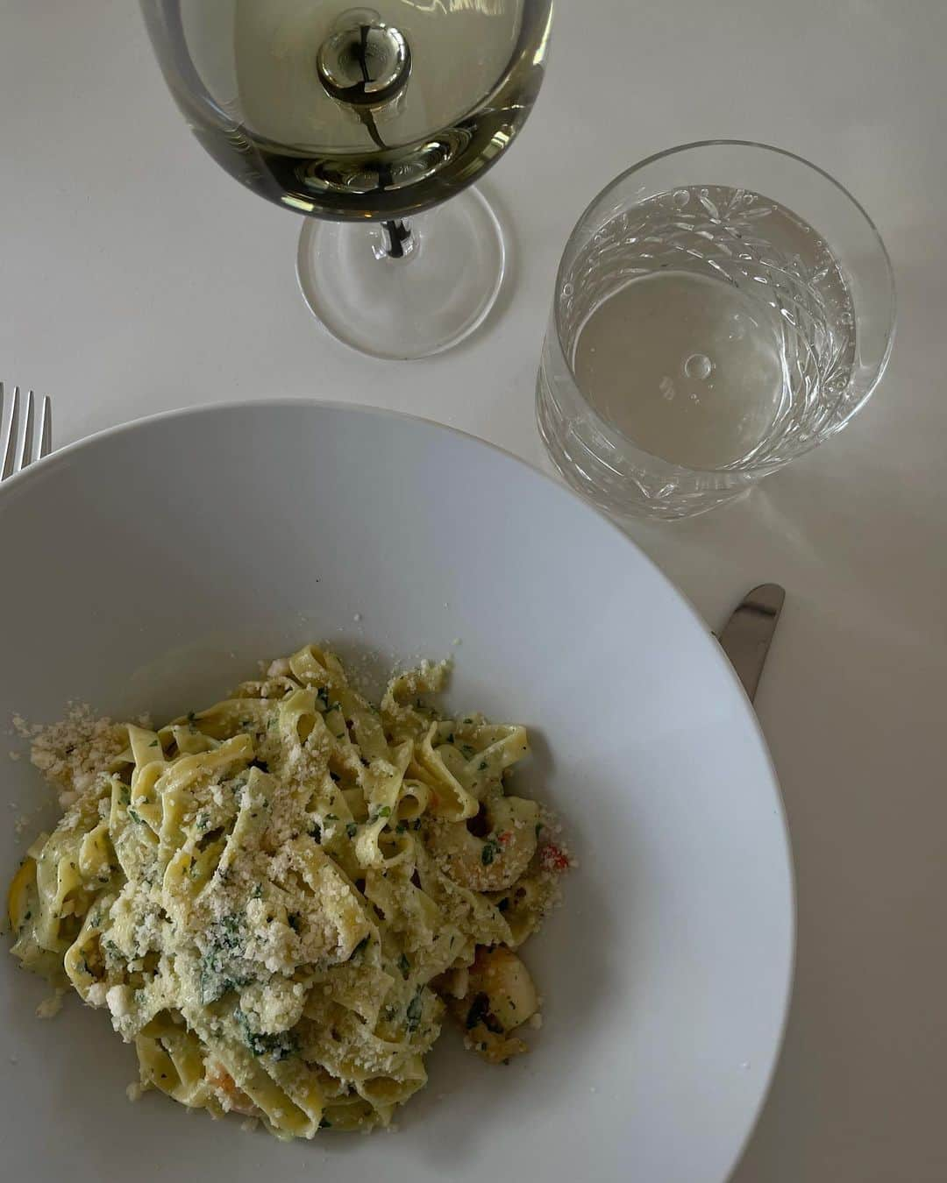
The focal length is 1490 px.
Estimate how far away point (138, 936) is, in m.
0.427
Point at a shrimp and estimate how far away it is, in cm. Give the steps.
Location: (496, 1003)
Edges: (491, 1062), (500, 945)
Apparent size = sqrt((500 - 491)**2 + (1062 - 945)**2) = 117 px
True size ~ 3.5 cm
Distance = focal length * true size / apparent size = 1490 * 3.5 / 117 = 44.6 cm
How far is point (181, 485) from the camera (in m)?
0.432
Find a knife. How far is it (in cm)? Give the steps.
Location: (753, 633)
Edges: (747, 697), (766, 584)
Apparent size = sqrt((766 - 747)**2 + (697 - 584)**2) = 115 px
True size ~ 3.7 cm
Distance = focal length * true size / apparent size = 1490 * 3.7 / 115 = 47.9 cm
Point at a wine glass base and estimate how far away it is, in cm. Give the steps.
Location: (405, 284)
Edges: (305, 296), (504, 260)
Apparent size = sqrt((504 - 305)**2 + (296 - 260)**2) = 202 px
True size ~ 6.7 cm
Distance = focal length * true size / apparent size = 1490 * 6.7 / 202 = 49.4 cm
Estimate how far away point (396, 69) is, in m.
0.396
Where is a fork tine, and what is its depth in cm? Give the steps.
Location: (25, 436)
Edges: (20, 471), (31, 391)
Apparent size = sqrt((31 - 20)**2 + (471 - 391)**2) = 81 px
True size ~ 2.6 cm
Distance = focal length * true size / apparent size = 1490 * 2.6 / 81 = 47.8 cm
